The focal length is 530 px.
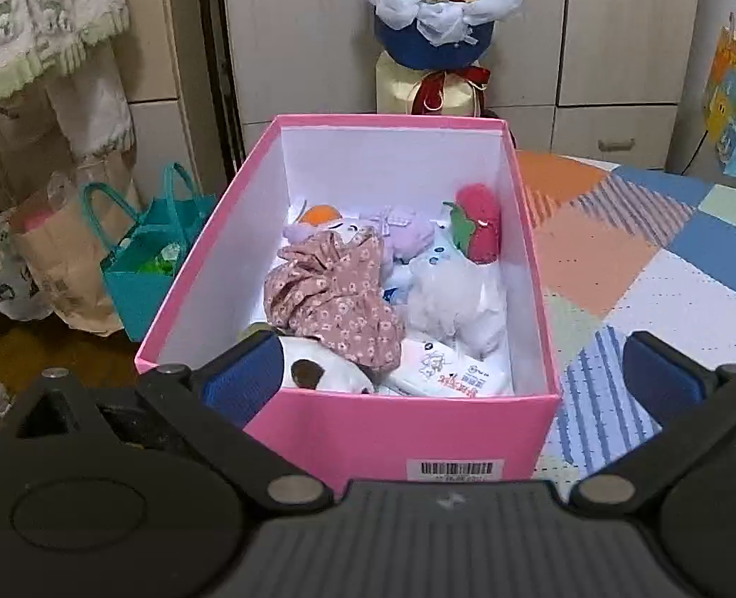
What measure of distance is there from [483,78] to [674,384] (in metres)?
0.836

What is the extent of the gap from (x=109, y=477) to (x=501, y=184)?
0.394 m

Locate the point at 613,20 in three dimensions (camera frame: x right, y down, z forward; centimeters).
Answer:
(51.5, -58.5, 92.9)

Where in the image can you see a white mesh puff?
(456, 303)

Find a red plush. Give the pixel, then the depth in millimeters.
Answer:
(478,228), 423 millimeters

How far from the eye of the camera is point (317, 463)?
0.871 feet

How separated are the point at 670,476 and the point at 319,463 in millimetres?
223

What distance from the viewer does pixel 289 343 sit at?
29.2cm

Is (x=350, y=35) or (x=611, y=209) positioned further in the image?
(x=350, y=35)

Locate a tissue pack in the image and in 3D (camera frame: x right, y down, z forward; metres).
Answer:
[452,377], at (0.052, 0.051, 0.333)

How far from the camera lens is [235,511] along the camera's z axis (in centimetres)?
6.1

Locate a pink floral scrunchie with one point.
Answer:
[331,300]

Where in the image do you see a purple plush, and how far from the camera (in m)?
(402, 232), 0.399 m

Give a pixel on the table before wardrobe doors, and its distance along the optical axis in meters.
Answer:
(655, 283), 0.410 meters

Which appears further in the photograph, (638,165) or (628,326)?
(638,165)

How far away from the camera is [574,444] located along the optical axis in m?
0.315

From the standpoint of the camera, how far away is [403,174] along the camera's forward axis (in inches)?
17.95

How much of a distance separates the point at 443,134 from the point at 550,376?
0.848 feet

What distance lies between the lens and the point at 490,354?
1.202 feet

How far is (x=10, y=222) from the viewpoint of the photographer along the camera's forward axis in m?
0.978

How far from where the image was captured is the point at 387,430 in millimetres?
235

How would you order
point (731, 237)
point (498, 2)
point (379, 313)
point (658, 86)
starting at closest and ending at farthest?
point (379, 313) < point (731, 237) < point (498, 2) < point (658, 86)

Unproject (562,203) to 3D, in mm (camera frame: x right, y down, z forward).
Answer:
(200, -97, 516)
